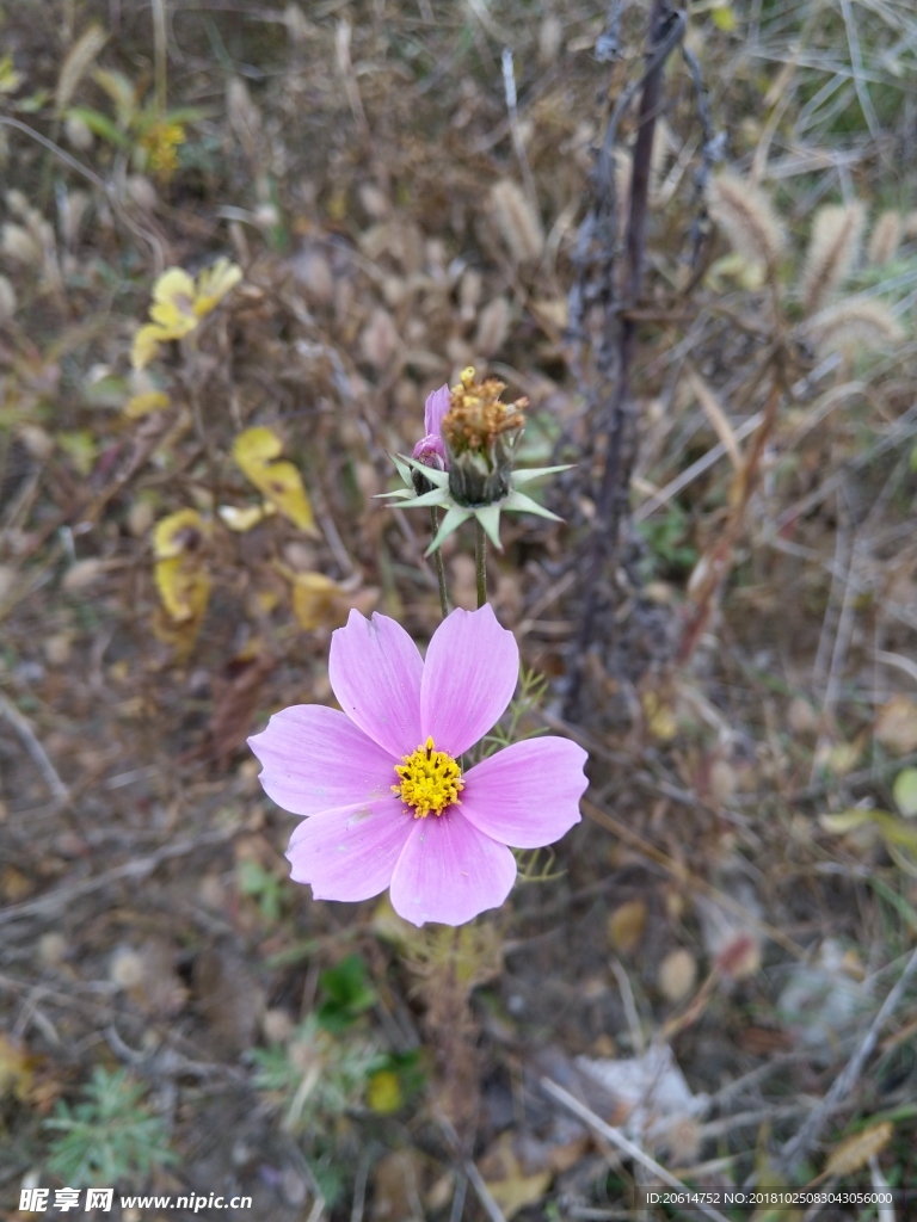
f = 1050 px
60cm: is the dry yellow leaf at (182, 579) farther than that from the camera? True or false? False
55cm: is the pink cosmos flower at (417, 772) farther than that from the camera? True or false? False
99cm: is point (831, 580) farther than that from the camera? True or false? False
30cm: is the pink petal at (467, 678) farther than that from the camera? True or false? False
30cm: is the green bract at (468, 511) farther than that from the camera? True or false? False
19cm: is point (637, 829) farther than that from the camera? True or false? True
